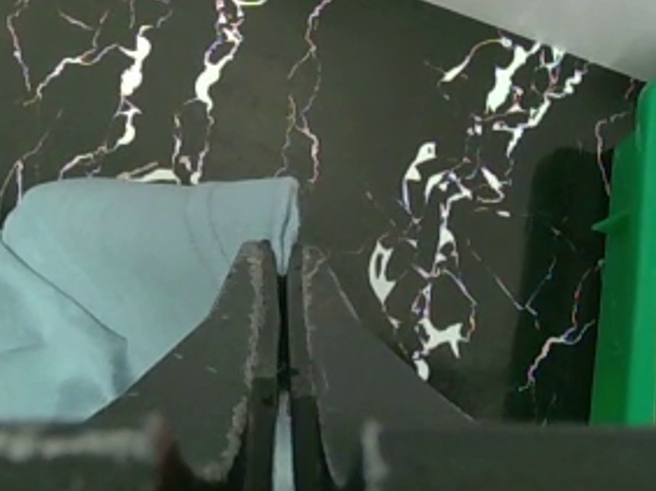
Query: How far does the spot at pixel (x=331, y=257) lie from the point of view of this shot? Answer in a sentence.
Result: In camera coordinates, the spot at pixel (x=331, y=257) has a depth of 403 mm.
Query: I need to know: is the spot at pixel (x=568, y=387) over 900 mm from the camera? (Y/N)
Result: N.
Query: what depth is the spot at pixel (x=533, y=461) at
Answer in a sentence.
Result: From where the picture was taken, the spot at pixel (x=533, y=461) is about 35 mm away.
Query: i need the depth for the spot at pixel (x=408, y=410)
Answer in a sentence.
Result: The camera sees the spot at pixel (x=408, y=410) at a depth of 85 mm.
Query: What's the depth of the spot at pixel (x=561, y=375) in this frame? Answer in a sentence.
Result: Judging by eye, the spot at pixel (x=561, y=375) is 412 mm from the camera.
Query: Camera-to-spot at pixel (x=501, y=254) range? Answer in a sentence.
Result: The depth at the spot at pixel (x=501, y=254) is 419 mm.
